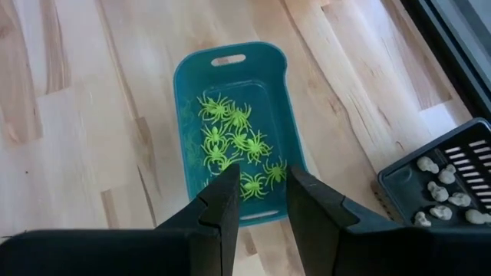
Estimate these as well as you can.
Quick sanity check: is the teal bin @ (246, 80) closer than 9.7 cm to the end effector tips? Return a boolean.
false
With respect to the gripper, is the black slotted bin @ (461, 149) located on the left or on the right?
I'd say right.
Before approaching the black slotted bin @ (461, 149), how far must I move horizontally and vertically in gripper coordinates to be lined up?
It's 20.1 cm right and 4.1 cm down.
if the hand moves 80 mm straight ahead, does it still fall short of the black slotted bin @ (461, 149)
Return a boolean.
true
